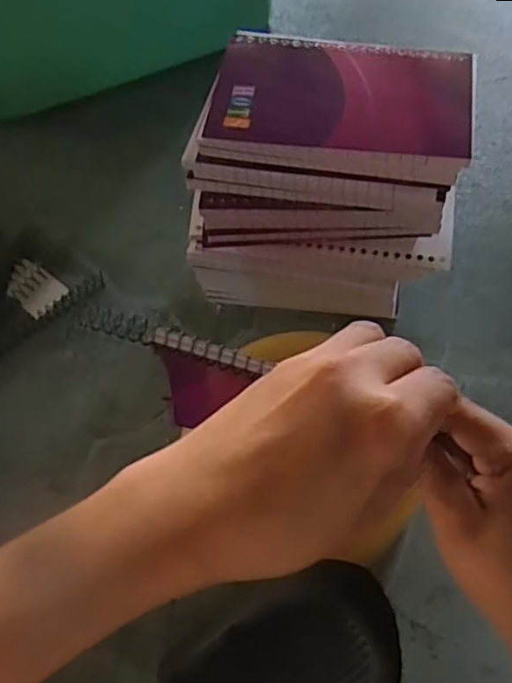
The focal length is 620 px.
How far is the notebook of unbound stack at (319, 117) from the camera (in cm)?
32.4
